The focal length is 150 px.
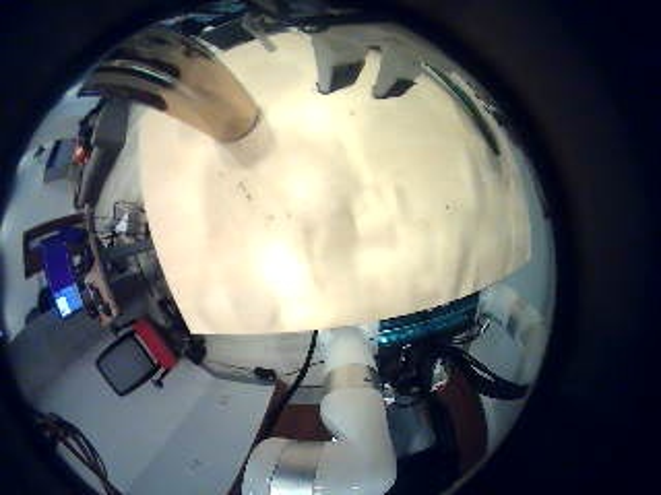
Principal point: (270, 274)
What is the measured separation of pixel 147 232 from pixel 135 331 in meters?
1.037

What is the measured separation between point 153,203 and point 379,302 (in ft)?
1.860

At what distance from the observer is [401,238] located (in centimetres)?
20.0

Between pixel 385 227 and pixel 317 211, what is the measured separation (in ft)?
0.373

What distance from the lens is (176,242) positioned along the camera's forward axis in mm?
334

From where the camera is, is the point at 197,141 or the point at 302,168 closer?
the point at 302,168

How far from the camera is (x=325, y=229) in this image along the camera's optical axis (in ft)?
0.774

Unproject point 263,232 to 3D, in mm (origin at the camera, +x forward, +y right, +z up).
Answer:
(267, -16, 75)

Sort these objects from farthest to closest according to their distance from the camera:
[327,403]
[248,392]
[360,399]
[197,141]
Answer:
[248,392] > [197,141] > [327,403] > [360,399]

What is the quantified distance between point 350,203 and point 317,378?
1.521 metres

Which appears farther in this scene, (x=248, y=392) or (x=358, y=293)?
(x=248, y=392)

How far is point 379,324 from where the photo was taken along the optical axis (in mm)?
302

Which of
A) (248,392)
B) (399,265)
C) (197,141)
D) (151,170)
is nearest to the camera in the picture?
(399,265)

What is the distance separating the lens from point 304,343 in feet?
3.815

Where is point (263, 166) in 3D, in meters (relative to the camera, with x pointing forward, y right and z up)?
(0.230, -0.016, 0.186)

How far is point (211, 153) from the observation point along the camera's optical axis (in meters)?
0.245

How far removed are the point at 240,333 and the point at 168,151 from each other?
494 mm

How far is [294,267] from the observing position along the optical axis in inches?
10.65

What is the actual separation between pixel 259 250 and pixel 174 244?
228 millimetres

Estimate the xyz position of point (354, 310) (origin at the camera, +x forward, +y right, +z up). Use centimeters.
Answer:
(26.1, 15.0, -6.6)

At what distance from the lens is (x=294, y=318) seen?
0.304 meters

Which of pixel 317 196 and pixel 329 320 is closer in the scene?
pixel 317 196

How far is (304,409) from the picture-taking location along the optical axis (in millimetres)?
1085
